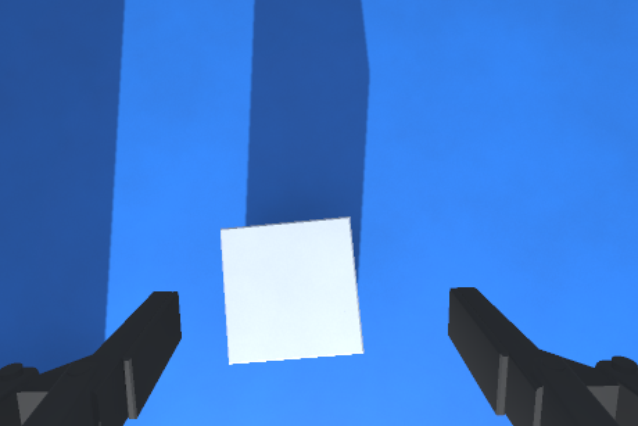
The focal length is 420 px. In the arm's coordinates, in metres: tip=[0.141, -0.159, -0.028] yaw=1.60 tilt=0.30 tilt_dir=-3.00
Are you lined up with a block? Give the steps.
Block: pixel (290, 290)
Spot straight below the gripper: (315, 306)
Error right in the picture ≈ -0.009 m
Error up in the picture ≈ 0.005 m
Picture right, in the arm's axes = (cos(yaw), sin(yaw)) = (cos(1.60), sin(1.60)) = (-0.029, 1.000)
Picture up, in the arm's axes = (-sin(yaw), cos(yaw)) = (-1.000, -0.029)
Move = error right × picture right + error up × picture up = -0.009 × (-0.029, 1.000) + 0.005 × (-1.000, -0.029) = (-0.005, -0.009) m
New position = tip + move = (0.141, -0.159) + (-0.005, -0.009) = (0.136, -0.168) m
Length of the move = √((-0.005)² + (-0.009)²) = 0.010 m
Lined up (within 0.02 m)? 0.010 < 0.02, so yes
